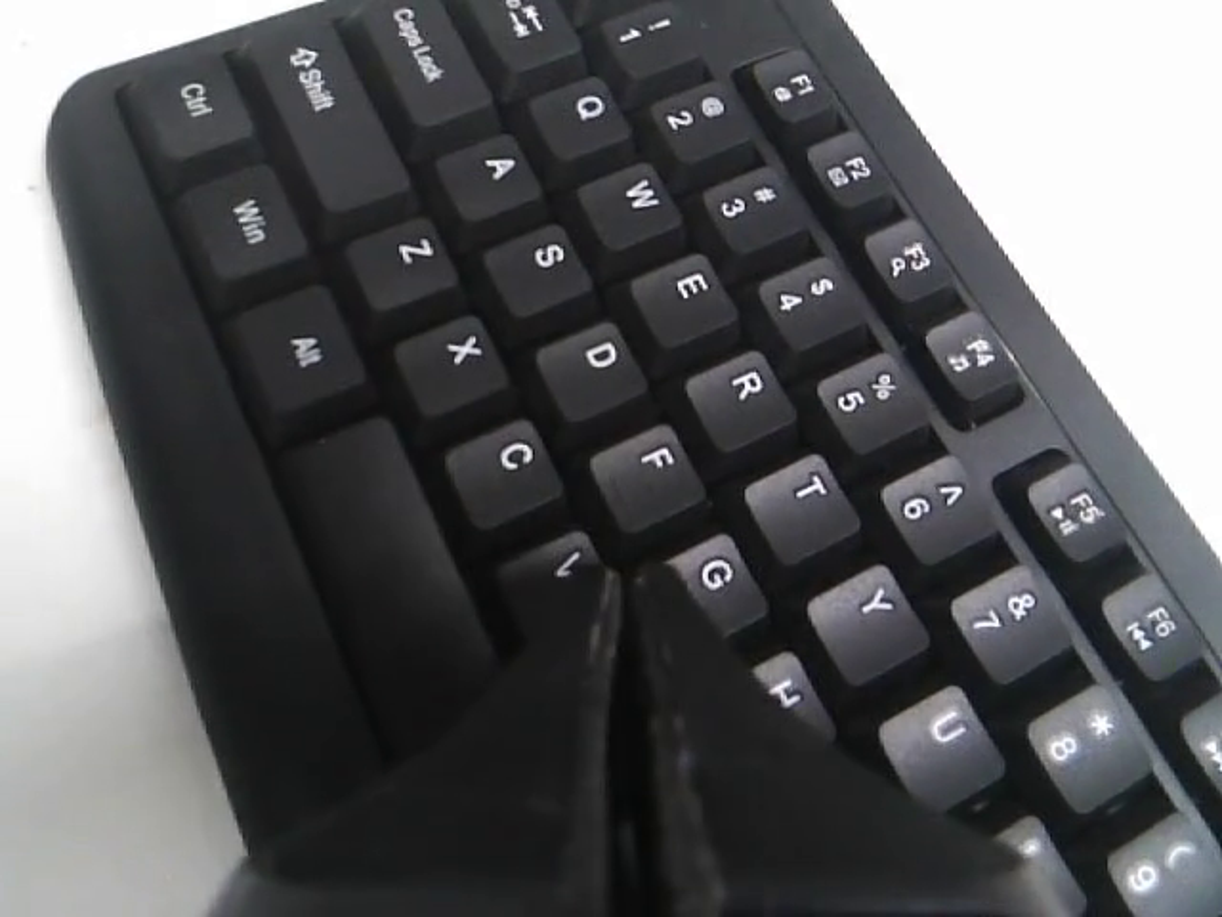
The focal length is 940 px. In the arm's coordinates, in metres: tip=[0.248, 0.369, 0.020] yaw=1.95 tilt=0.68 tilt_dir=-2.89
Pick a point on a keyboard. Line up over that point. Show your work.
Keyboard: at (482, 297)
Where the gripper would land: (610, 686)
Gap right in the image ≈ -0.022 m
Gap up in the image ≈ 0.059 m
Image right, in the arm's axes = (cos(yaw), sin(yaw)) = (cos(1.95), sin(1.95)) = (-0.370, 0.929)
Image up, in the arm's axes = (-sin(yaw), cos(yaw)) = (-0.929, -0.370)
Move = gap right × image right + gap up × image up = -0.022 × (-0.370, 0.929) + 0.059 × (-0.929, -0.370) = (-0.047, -0.042) m
New position = tip + move = (0.248, 0.369) + (-0.047, -0.042) = (0.201, 0.327) m
Length of the move = √((-0.047)² + (-0.042)²) = 0.063 m
Already lined up (within 0.02 m)? 0.063 ≥ 0.02, so no
